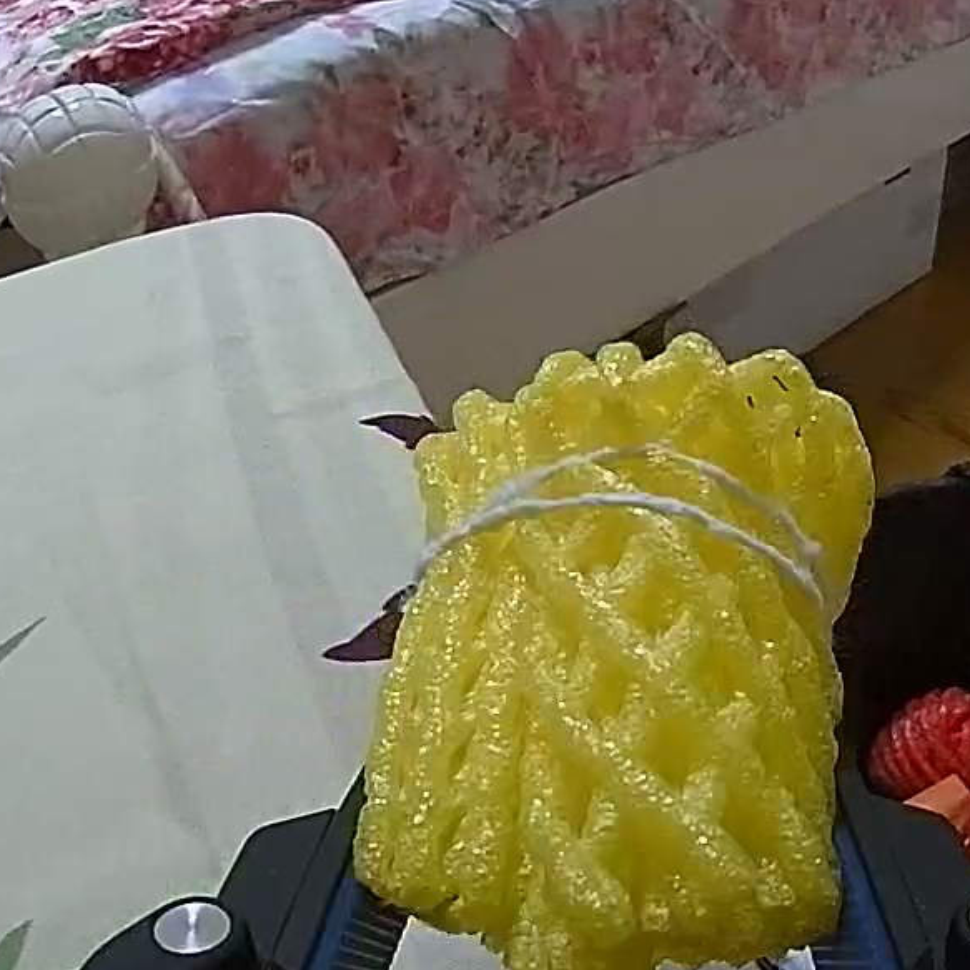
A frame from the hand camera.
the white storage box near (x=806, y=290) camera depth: 1311 mm
